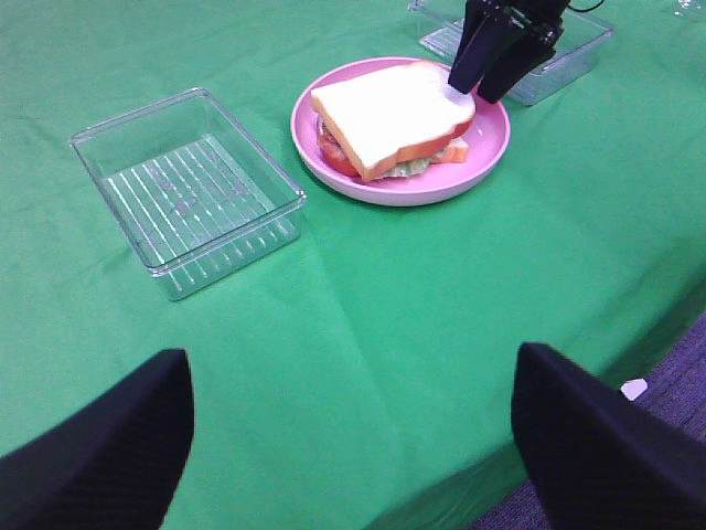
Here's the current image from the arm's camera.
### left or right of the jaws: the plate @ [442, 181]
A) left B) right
B) right

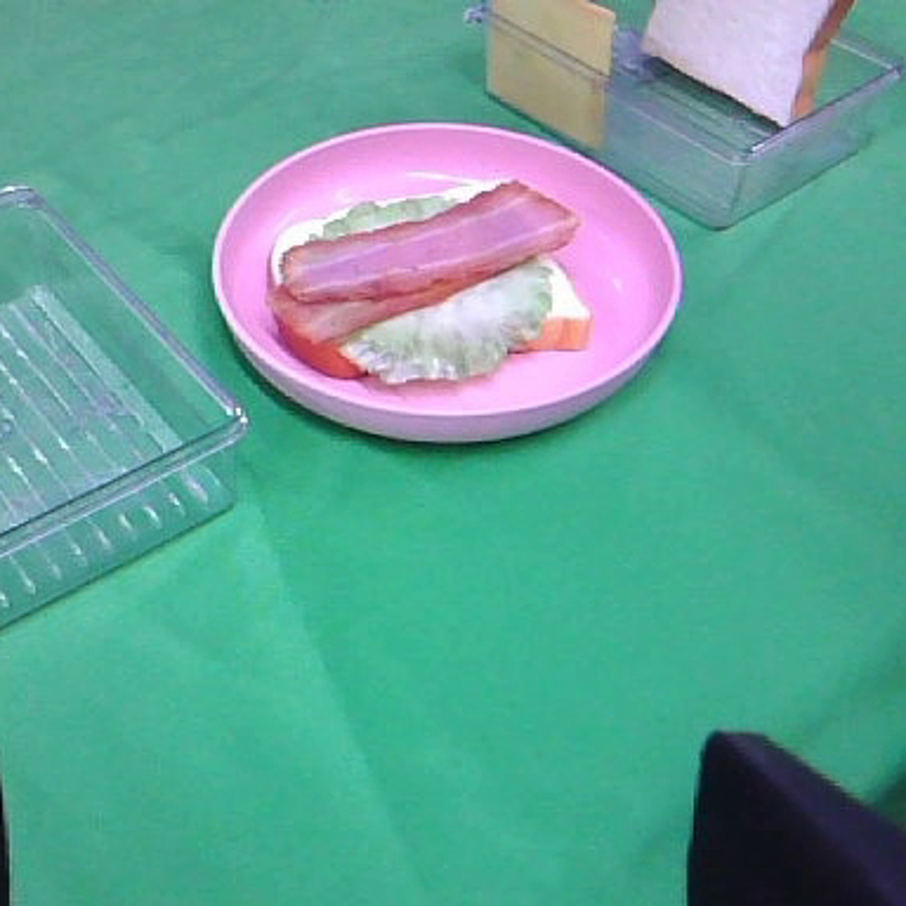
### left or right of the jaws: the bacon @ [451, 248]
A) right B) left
A) right

